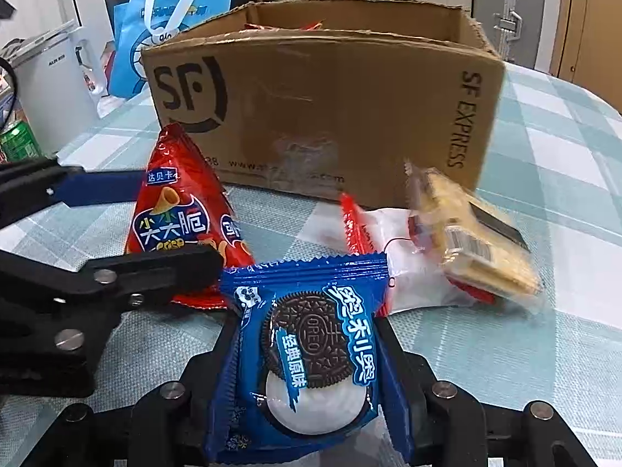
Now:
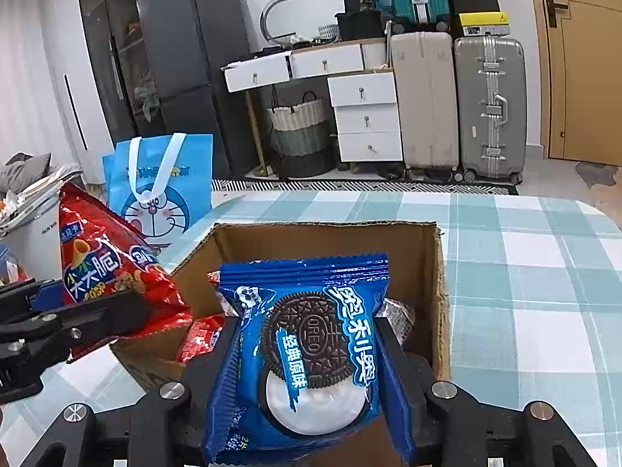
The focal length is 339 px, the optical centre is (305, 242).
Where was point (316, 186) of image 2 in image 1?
hidden
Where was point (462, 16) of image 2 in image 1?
out of view
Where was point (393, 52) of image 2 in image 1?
out of view
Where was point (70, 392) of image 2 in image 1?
hidden
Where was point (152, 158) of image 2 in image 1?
out of view
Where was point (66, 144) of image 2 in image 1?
hidden
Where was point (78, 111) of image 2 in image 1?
out of view
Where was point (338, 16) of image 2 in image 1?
out of view
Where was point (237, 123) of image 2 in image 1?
hidden
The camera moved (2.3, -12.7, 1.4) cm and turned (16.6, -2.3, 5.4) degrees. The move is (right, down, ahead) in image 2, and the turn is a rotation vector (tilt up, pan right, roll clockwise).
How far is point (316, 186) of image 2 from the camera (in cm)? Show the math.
Same point in image 1: hidden, so can't triangulate
Depth by eye ≈ 198.4 cm
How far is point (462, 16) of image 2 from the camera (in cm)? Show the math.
Same point in image 1: out of view, so can't triangulate
Depth by eye ≈ 133.3 cm
